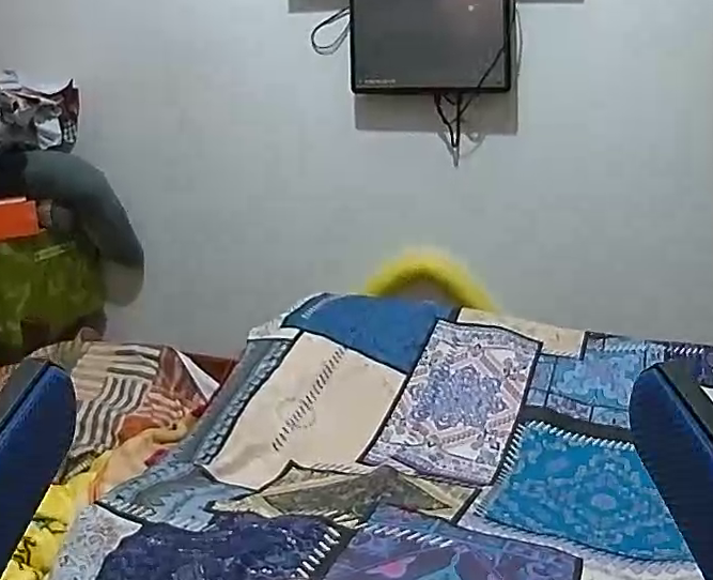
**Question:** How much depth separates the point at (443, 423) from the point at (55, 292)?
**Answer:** The point at (55, 292) is 0.88 m farther back.

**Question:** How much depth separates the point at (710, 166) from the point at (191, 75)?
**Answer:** The point at (191, 75) is 0.32 m farther back.

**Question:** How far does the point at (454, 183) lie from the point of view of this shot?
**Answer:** It's roughly 1.63 m from the lens.

